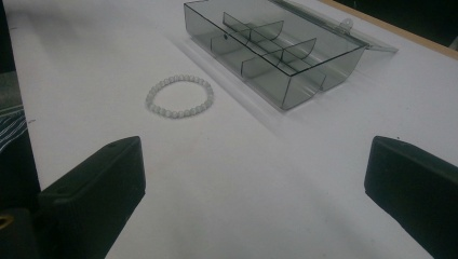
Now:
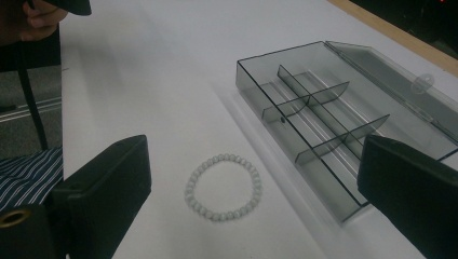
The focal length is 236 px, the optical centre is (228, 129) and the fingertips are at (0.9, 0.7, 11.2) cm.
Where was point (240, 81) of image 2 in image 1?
[189, 22]
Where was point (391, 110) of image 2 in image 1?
[316, 34]
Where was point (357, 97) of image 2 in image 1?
[291, 37]
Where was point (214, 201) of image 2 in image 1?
[172, 104]
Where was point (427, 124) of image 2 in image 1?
[341, 36]
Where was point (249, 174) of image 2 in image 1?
[203, 87]
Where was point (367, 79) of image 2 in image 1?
[296, 14]
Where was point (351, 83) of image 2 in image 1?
[285, 24]
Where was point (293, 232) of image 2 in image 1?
[243, 120]
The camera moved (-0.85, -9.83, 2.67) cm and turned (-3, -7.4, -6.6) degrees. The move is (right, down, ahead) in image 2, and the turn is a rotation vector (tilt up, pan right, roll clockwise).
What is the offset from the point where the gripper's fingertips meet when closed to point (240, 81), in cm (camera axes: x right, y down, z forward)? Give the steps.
Same point in image 1: (189, 22)
Lens distortion: small
Corrected for the turn = (189, 22) rotated by (3, 7.4, 6.6) degrees = (233, 6)
Disparity in y = 6 − 81 = -75 px
Pixels from centre = 6 − 129 = -123 px
Depth = (focal length × move down − pixels from centre × move ahead) ÷ disparity = (236 × (-9.83) − (-123) × 2.67) ÷ (-75) = (-2319.88 − (-328.41)) ÷ (-75) = -1991.47 ÷ (-75) = 26.6 cm
Right of the camera = (x − centre x) × depth ÷ focal length = (240 − 228) × 26.6 ÷ 236 = 1.4 cm
Down from the camera = (y − centre y) × depth ÷ focal length = (81 − 129) × 26.6 ÷ 236 = -5.4 cm
From the fingertips = (right, down, depth) − fingertips = (1.4, -5.4, 26.6) − (0.9, 0.7, 11.2) = (0.5, -6.1, 15.4) cm
Between the fingers? no
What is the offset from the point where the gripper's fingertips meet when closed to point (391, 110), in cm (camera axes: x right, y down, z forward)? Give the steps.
Same point in image 1: (316, 34)
Lens distortion: small
Corrected for the turn = (316, 34) rotated by (3, 7.4, 6.6) degrees = (367, 26)
Disparity in y = 26 − 110 = -84 px
Pixels from centre = 26 − 129 = -103 px
Depth = (focal length × move down − pixels from centre × move ahead) ÷ disparity = (236 × (-9.83) − (-103) × 2.67) ÷ (-84) = (-2319.88 − (-275.01)) ÷ (-84) = -2044.87 ÷ (-84) = 24.3 cm
Right of the camera ≈ 17.0 cm
Down from the camera ≈ -2.0 cm
From the fingertips = (right, down, depth) − fingertips = (17.0, -2.0, 24.3) − (0.9, 0.7, 11.2) = (16.1, -2.7, 13.1) cm
Between the fingers? no
